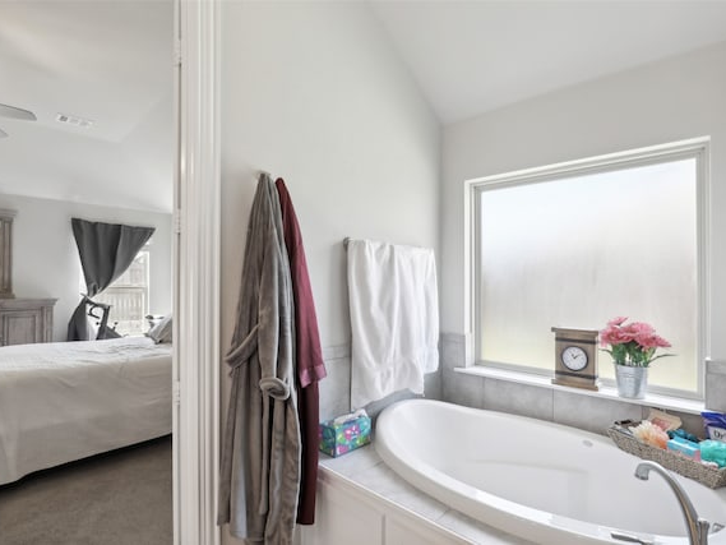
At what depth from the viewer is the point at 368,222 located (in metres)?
2.01

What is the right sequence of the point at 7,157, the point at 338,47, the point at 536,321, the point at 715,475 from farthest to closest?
the point at 7,157 → the point at 536,321 → the point at 338,47 → the point at 715,475

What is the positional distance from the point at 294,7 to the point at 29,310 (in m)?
4.90

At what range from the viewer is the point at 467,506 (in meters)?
1.23

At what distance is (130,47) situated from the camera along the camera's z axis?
99.4 inches

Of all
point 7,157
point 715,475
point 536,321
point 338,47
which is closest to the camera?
point 715,475

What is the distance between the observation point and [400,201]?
2205mm

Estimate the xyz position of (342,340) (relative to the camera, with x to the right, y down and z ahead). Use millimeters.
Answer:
(-97, 329, 1865)

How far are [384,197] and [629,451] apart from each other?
1.63 meters

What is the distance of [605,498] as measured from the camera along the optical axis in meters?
1.61

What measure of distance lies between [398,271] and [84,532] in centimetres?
216

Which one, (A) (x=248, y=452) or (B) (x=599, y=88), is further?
(B) (x=599, y=88)

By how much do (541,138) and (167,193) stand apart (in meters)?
4.73

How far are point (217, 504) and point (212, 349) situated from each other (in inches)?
22.2

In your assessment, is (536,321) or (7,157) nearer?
(536,321)

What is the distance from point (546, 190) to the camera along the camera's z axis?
2242 mm

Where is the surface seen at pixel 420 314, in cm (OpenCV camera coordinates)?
(33, 24, 218)

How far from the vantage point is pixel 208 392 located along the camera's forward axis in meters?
1.41

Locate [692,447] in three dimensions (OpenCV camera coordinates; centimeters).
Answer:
(126, 67, 142)

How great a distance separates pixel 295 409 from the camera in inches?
52.9

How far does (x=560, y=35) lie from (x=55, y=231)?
573 centimetres

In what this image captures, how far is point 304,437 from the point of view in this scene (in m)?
1.46

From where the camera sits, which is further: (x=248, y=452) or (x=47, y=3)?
(x=47, y=3)
